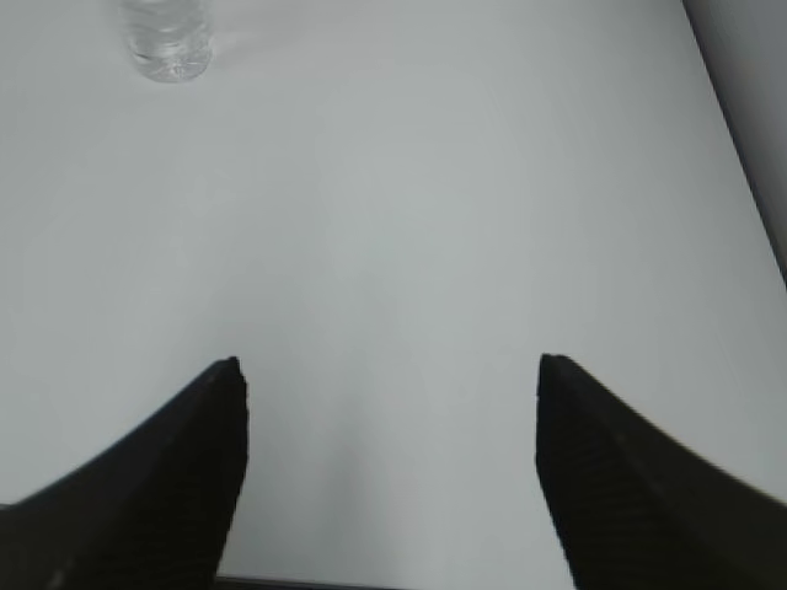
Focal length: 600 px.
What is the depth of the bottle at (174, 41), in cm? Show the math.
Physical size ~ 6.1 cm
Endpoints: (127, 41), (209, 41)
Size in pixels = 209 - 127 = 82 px
Depth = focal length * physical size / size in pixels = 600 * 6.1 / 82 = 44.6 cm
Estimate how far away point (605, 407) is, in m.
0.096
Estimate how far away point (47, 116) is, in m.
0.455
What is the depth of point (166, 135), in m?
0.455
